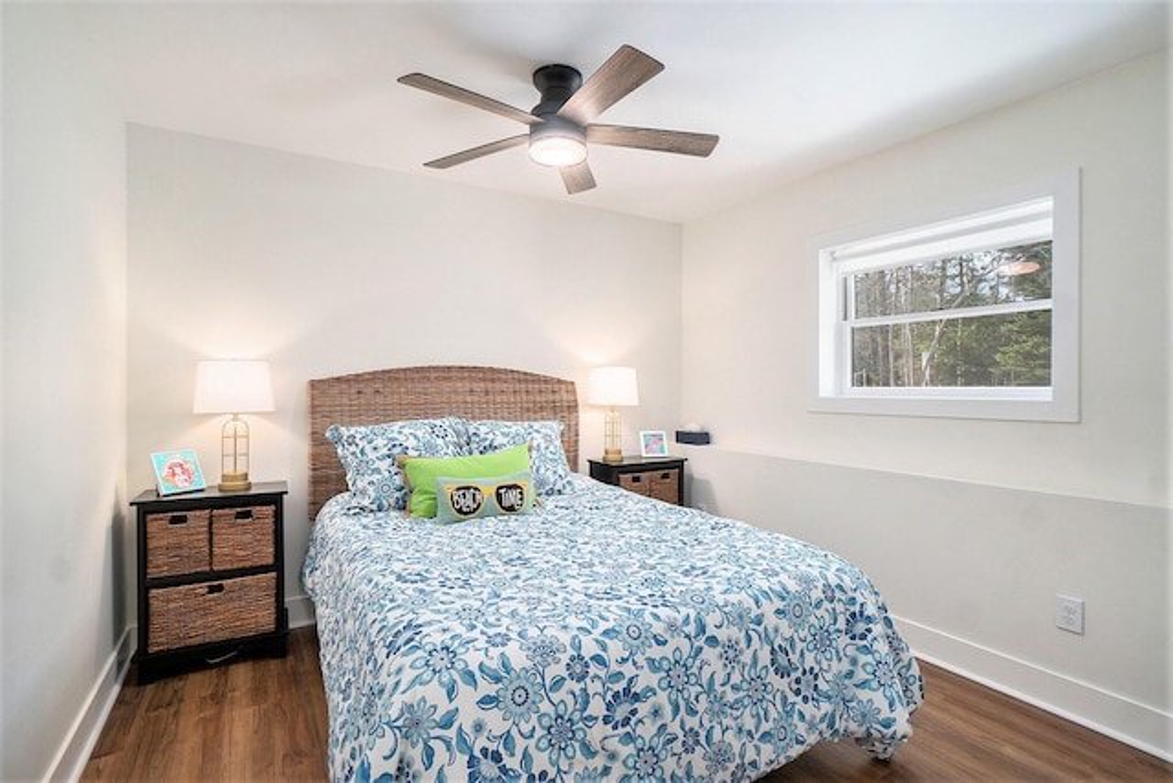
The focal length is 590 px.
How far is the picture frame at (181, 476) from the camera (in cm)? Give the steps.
Opposite edges: (154, 475), (201, 468)
Real span ≈ 21.4 cm
Span in the image = √((201 − 154)² + (475 − 468)²) = 48 px
Distance from the camera = focal length × real span / span in the image = 590 × 21.4 / 48 = 263.0 cm
